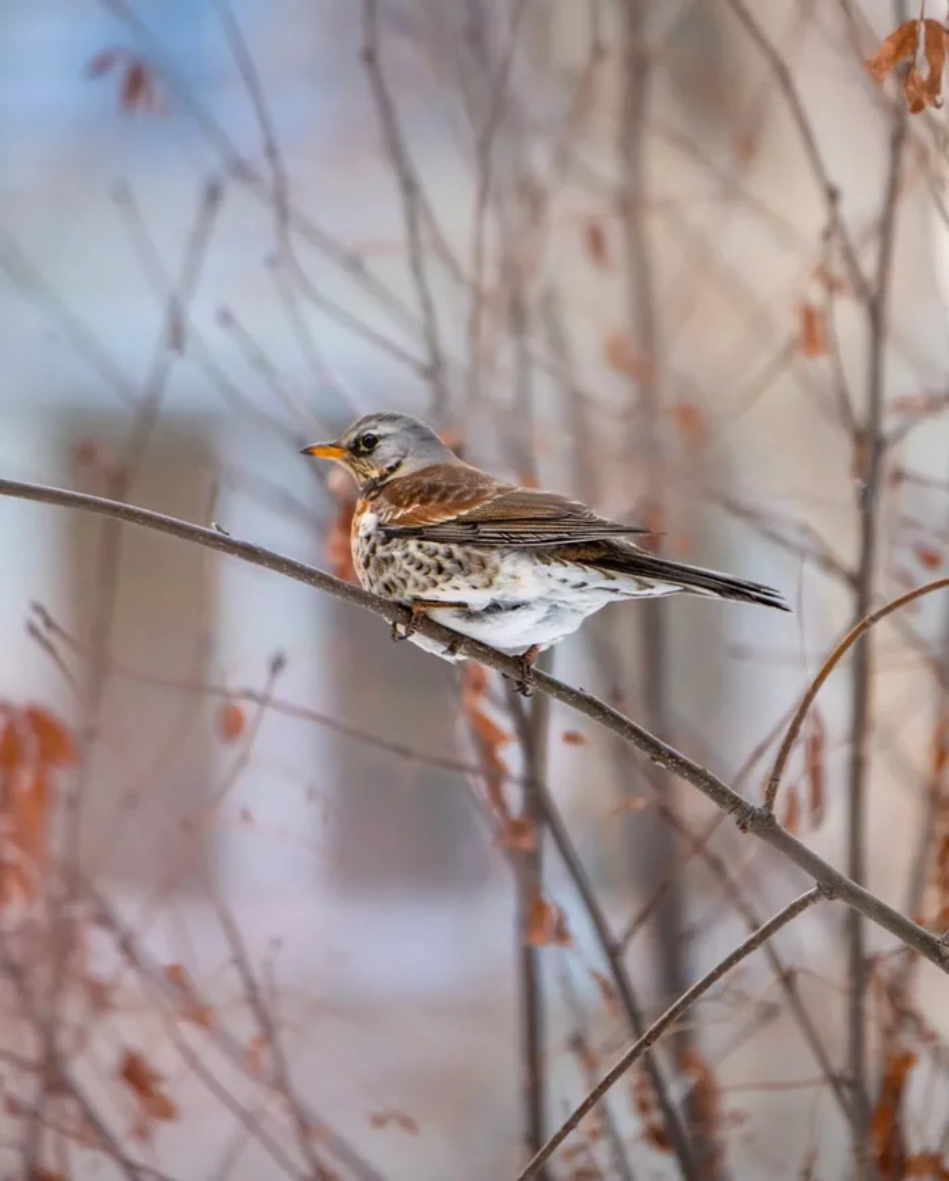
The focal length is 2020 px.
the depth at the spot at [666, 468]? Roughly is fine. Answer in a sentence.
From the look of it, the spot at [666, 468] is 5 feet from the camera.
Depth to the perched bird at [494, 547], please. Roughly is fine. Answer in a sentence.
Along the camera's viewing axis, the perched bird at [494, 547] is 3 feet out.
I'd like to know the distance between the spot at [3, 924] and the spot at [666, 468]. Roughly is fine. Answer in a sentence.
The spot at [3, 924] and the spot at [666, 468] are 2 feet apart.
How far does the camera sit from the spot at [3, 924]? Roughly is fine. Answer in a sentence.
The range from the camera to the spot at [3, 924] is 4 feet.
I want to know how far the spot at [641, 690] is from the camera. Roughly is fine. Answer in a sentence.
The spot at [641, 690] appears at a camera distance of 5 feet.
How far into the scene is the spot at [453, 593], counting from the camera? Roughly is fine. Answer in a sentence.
From the lens, the spot at [453, 593] is about 3 feet away.
